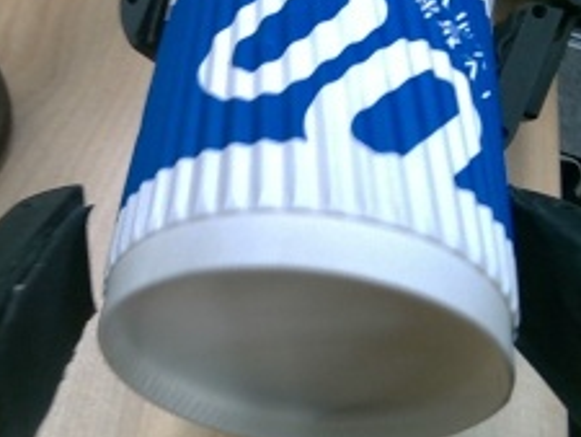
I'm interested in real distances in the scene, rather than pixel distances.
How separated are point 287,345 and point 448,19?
4.8 centimetres

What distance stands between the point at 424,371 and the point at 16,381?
0.051 metres

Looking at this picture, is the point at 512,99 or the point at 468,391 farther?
the point at 512,99

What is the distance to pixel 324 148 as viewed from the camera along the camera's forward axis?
0.203 ft

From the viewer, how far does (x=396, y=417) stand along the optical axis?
8.5 cm

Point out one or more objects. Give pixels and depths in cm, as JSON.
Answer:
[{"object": "cup", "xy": [313, 228], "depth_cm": 5.8}]

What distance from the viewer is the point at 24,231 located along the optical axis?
0.074 metres

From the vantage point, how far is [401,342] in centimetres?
6.8

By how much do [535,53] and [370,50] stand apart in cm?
6.8

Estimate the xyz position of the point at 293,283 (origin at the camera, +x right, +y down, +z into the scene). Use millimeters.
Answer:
(0, 7, 59)

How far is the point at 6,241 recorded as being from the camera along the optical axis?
0.235 feet

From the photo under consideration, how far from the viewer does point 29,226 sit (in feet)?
0.249

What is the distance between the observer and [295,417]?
88mm

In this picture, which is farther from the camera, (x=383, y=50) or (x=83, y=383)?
(x=83, y=383)

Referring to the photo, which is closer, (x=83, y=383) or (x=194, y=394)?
(x=194, y=394)

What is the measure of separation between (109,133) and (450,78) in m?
0.179

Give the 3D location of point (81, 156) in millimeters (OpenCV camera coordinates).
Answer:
(-84, -25, 216)

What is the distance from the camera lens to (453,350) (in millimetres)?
69
